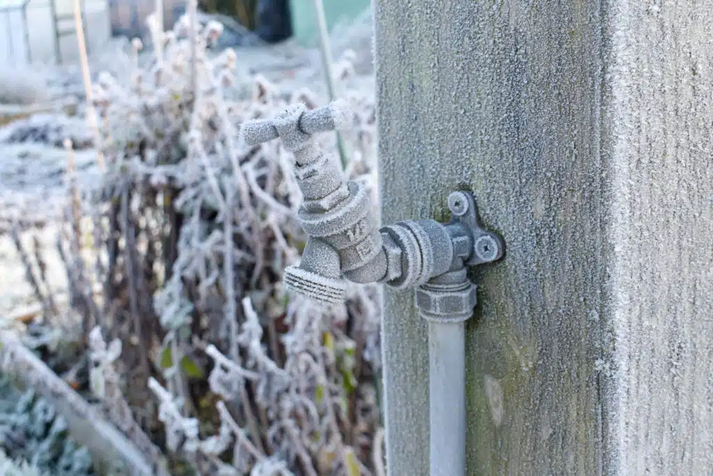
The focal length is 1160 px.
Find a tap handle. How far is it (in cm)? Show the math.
Location: (304, 123)
Opposite edges: (241, 135), (351, 112)
Apparent size = sqrt((351 - 241)^2 + (135 - 112)^2) = 112 px
Real size: about 4.4 cm
Distance from the camera = focal length * real size / apparent size = 1160 * 4.4 / 112 = 45.6 cm
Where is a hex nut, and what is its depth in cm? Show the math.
Location: (446, 302)
Opposite edges: (416, 304), (477, 301)
Apparent size = sqrt((477 - 416)^2 + (304 - 301)^2) = 61 px
Real size: about 2.7 cm
Distance from the camera = focal length * real size / apparent size = 1160 * 2.7 / 61 = 51.3 cm
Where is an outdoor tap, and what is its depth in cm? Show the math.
Location: (360, 231)
Opposite edges: (240, 130), (473, 304)
Apparent size = sqrt((473 - 240)^2 + (304 - 130)^2) = 291 px
Real size: about 12.5 cm
Distance from the camera = focal length * real size / apparent size = 1160 * 12.5 / 291 = 49.8 cm
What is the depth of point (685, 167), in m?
0.481
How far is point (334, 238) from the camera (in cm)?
49.7
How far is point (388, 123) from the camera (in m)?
0.560
